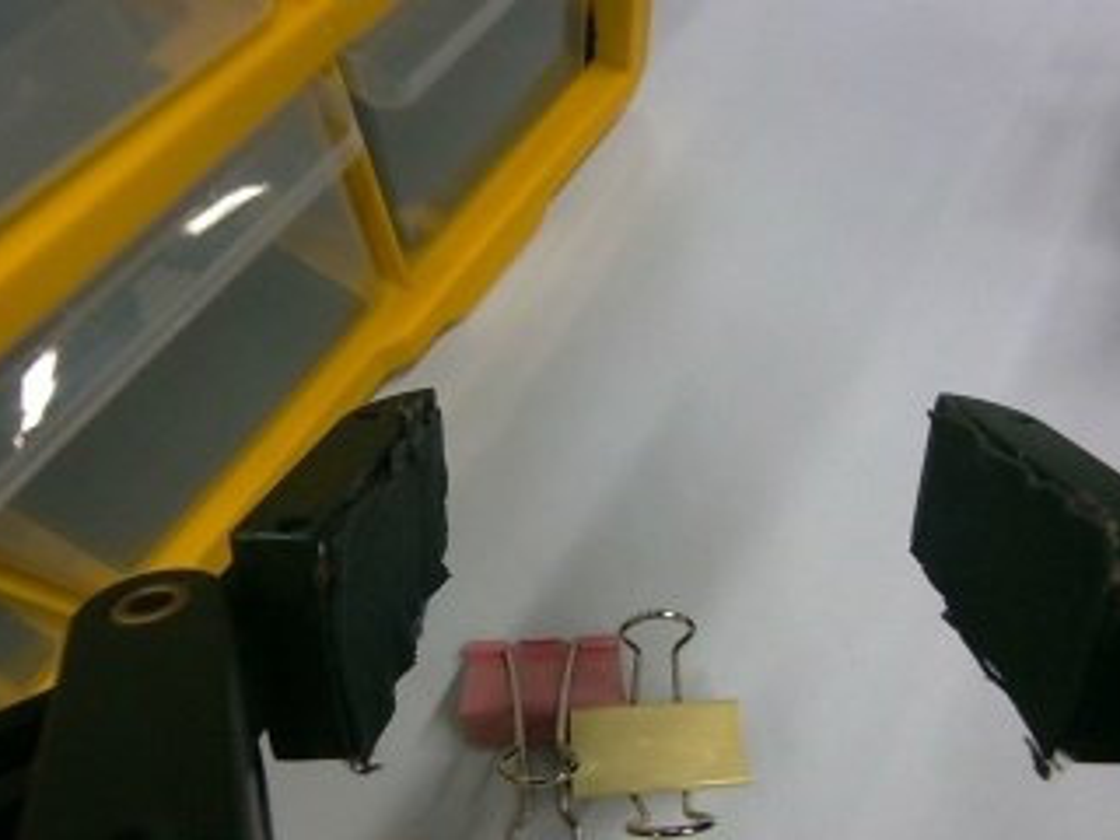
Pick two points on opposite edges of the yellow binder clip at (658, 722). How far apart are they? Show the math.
Physical span ~ 4.0 cm
Opposite edges: (572, 722), (740, 722)
Apparent span = 740 - 572 = 168 px
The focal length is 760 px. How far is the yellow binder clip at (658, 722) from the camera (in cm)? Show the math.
Depth = focal length * physical span / apparent span = 760 * 4.0 / 168 = 18.1 cm
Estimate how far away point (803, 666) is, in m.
0.21
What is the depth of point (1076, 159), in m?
0.30
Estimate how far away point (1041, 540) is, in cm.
7.7
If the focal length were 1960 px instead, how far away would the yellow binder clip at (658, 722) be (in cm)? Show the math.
Depth = focal length * physical span / apparent span = 1960 * 4.0 / 168 = 46.7 cm
